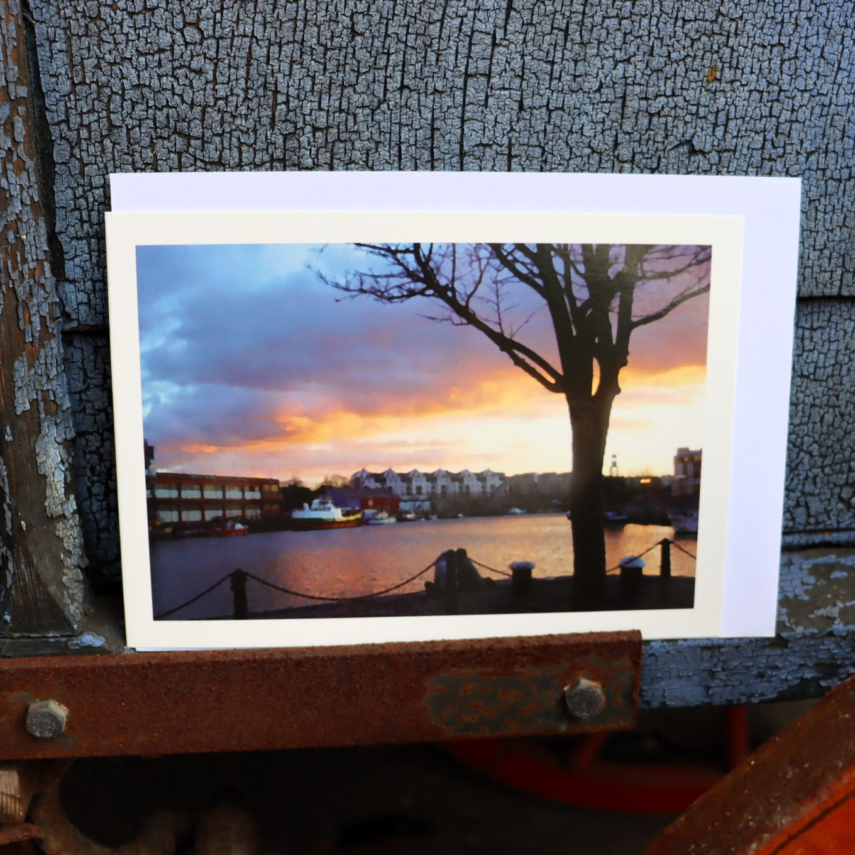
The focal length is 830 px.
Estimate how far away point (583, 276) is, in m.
0.220
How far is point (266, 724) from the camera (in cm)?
22.2
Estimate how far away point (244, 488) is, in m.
0.221
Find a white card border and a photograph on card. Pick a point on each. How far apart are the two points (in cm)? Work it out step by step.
White card border: pixel (436, 231), depth ~ 21.6 cm
Photograph on card: pixel (422, 427), depth ~ 22.2 cm
Offset in the image plane ~ 5.2 cm
Depth offset = 22.2 - 21.6 = 0.6 cm
Straight-line distance = sqrt(offset in the image plane**2 + depth offset**2) = sqrt(5.2**2 + 0.6**2) = 5.2 cm
